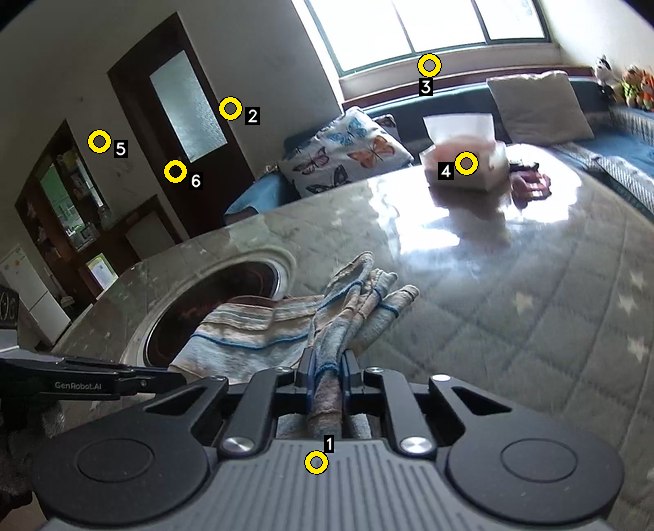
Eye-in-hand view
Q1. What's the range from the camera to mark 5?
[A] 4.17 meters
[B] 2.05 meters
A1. B

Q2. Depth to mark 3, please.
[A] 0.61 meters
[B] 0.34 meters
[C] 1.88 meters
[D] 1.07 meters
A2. C

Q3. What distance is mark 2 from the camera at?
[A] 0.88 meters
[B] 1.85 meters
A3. B

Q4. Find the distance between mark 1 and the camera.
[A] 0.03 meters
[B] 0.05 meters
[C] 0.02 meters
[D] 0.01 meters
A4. B

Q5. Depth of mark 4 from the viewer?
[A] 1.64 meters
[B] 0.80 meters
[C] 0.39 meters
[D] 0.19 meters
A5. C

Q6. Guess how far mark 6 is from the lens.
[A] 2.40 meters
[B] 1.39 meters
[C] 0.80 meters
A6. A

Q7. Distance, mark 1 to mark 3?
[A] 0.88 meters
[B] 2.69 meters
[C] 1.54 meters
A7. B

